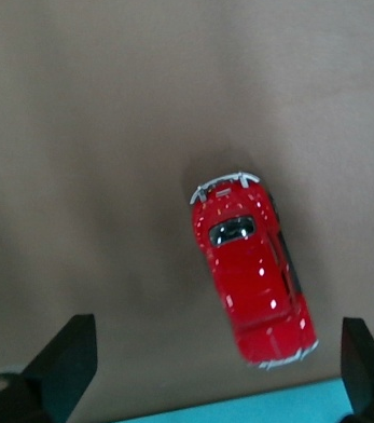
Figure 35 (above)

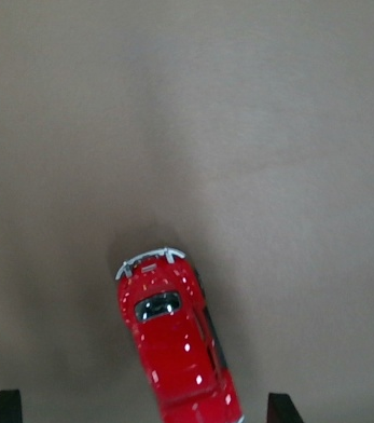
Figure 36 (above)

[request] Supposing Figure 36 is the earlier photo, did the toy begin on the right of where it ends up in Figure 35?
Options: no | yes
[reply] no
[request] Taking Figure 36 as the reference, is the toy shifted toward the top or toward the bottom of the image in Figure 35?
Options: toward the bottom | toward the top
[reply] toward the top
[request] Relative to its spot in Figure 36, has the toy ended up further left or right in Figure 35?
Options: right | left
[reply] right
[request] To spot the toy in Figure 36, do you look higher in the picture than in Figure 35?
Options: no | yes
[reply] no
